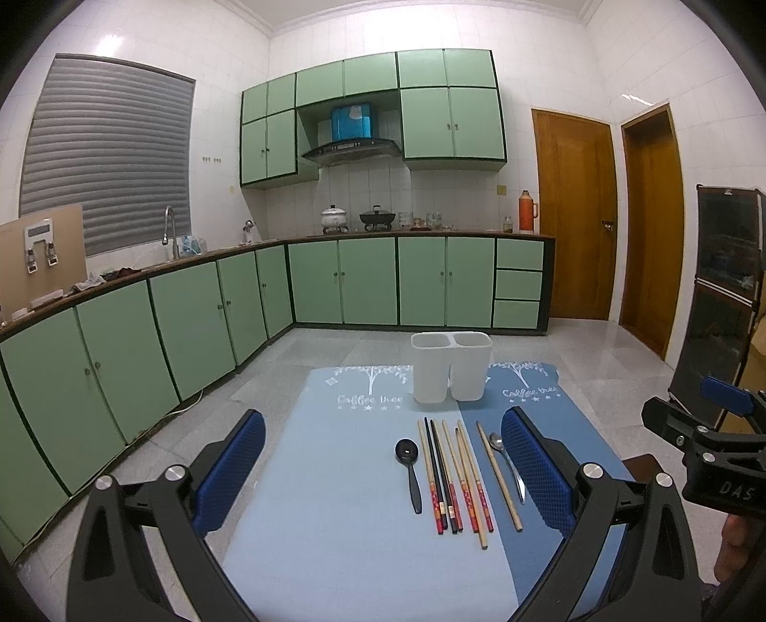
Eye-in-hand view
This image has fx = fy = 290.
- More than 100 millimetres wide: is that true of the white two-compartment utensil holder seen at column 464, row 353? Return a boolean.
= True
- So which is further, the black plastic spoon seen at column 405, row 450 or the white two-compartment utensil holder seen at column 464, row 353?
= white two-compartment utensil holder
